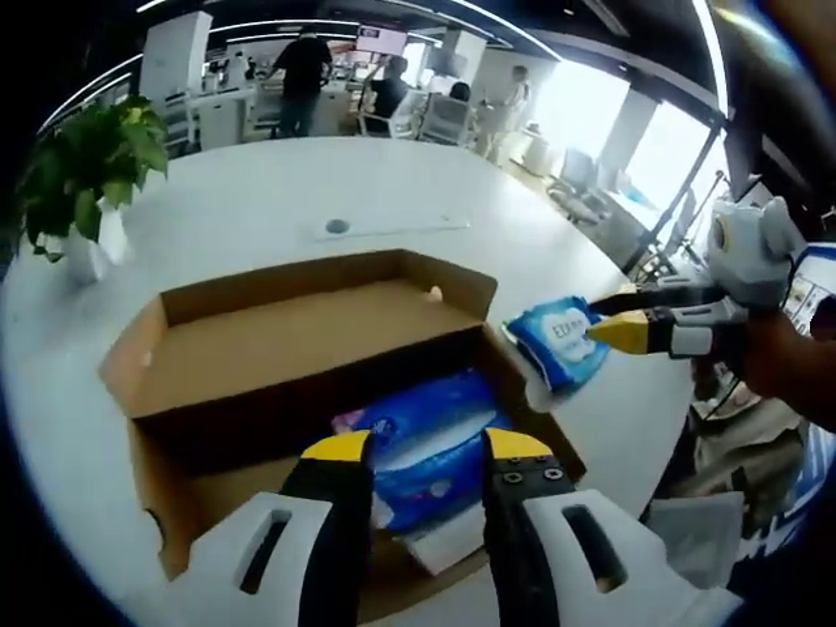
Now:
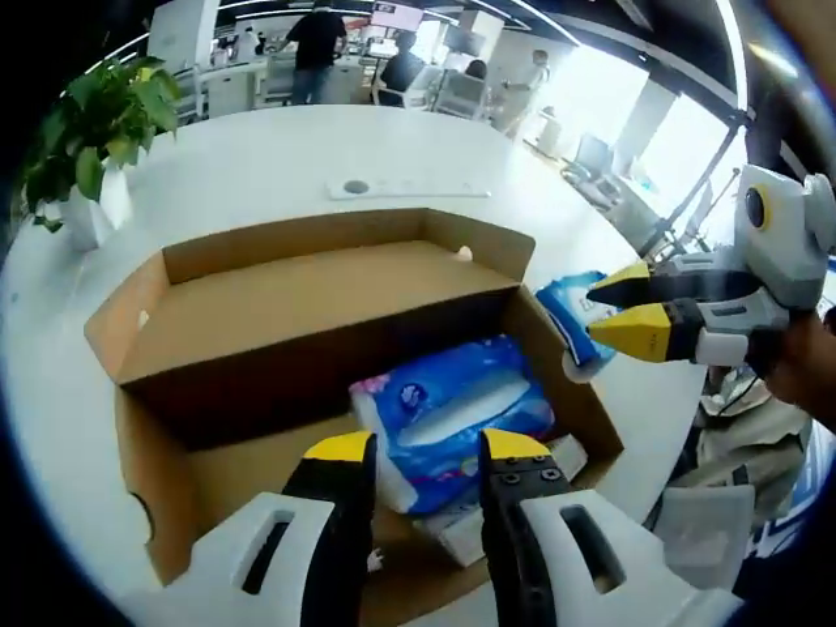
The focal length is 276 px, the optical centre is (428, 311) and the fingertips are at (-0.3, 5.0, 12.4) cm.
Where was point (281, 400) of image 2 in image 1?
[271, 432]
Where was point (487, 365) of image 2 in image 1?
[453, 399]
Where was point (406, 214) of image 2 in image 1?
[383, 256]
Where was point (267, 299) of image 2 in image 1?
[259, 344]
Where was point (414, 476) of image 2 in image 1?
[389, 496]
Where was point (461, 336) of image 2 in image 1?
[430, 374]
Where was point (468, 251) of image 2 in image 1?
[438, 291]
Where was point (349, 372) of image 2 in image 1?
[328, 410]
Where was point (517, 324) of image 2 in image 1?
[482, 361]
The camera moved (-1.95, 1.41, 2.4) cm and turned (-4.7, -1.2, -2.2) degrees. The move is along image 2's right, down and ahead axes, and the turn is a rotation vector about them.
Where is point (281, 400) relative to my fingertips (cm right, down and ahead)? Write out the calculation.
Same point in image 1: (271, 432)
Lens distortion: too large to triangulate
Estimated depth ≈ 16.0 cm
Right of the camera ≈ -9.9 cm
Down from the camera ≈ 6.0 cm
Offset = (right, down, depth) - fingertips = (-9.9, 6.0, 16.0) - (-0.3, 5.0, 12.4) = (-9.6, 1.0, 3.6) cm
If I closed now, would that point be between the fingertips? no
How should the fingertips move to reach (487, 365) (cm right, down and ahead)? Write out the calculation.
Same point in image 1: (453, 399)
Lens distortion: small
Without the rotation = (453, 399) rotated by (4.7, 1.2, 2.2) degrees = (455, 376)
Parallax in x = 455 - 487 = -32 px
Pixels from centre = 455 - 428 = 27 px
Depth = (focal length * move right - pixels from centre * move ahead) / parallax = (276 * (-1.95) - 27 * 2.4) / (-32) = (-538.2 - 64.8) / (-32) = -603 / (-32) = 18.8 cm
Right of the camera ≈ 4.2 cm
Down from the camera ≈ 3.8 cm
Offset = (right, down, depth) - fingertips = (4.2, 3.8, 18.8) - (-0.3, 5.0, 12.4) = (4.5, -1.2, 6.4) cm
If I closed now, would that point be between the fingertips? no
